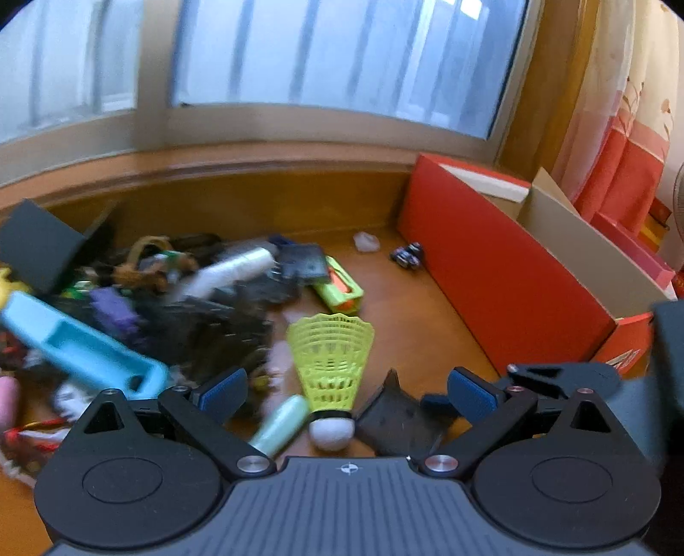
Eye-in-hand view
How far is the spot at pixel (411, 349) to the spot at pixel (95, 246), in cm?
They're about 29.7cm apart.
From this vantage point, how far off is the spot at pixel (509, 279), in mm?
The camera is 260mm from the spot at pixel (509, 279).
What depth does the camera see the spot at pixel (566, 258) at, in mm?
420mm.
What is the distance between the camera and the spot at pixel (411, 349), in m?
0.275m or so.
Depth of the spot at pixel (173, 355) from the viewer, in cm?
It's 16.8cm away.
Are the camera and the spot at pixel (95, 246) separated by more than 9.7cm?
Yep.
